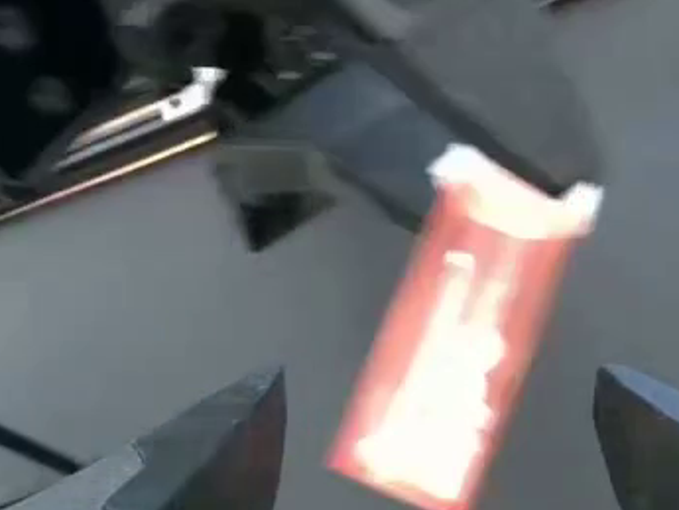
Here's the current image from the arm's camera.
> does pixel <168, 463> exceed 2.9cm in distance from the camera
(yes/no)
Yes.
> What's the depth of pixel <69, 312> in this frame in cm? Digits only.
40.6
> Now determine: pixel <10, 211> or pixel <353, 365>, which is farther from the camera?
pixel <10, 211>
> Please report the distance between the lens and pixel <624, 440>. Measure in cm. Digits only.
9.0
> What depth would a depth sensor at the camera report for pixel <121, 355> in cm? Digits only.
37.5
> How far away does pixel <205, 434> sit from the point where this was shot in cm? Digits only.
7.9
